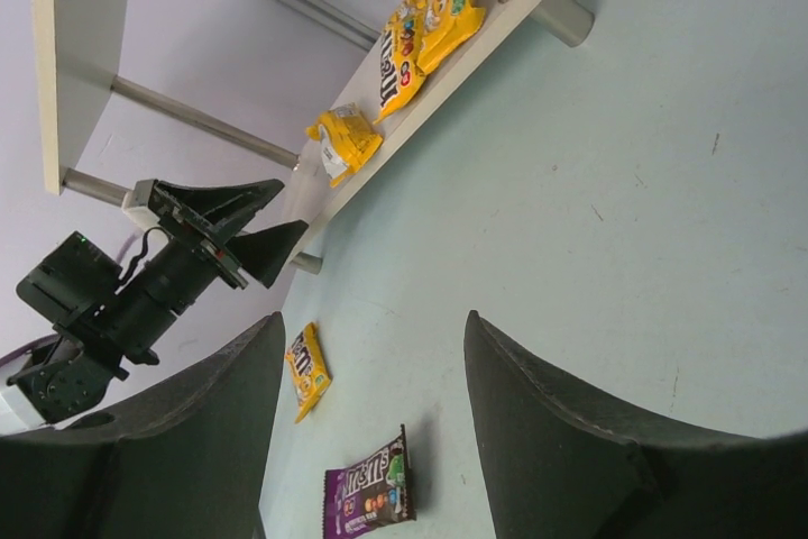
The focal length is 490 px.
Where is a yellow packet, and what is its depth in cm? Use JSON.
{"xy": [348, 139], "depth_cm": 45.7}
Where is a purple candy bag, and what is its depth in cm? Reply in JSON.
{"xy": [368, 504], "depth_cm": 36.1}
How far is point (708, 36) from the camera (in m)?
0.251
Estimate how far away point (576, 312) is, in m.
0.270
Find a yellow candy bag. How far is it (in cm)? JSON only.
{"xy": [402, 75], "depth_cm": 39.7}
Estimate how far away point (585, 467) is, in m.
0.065
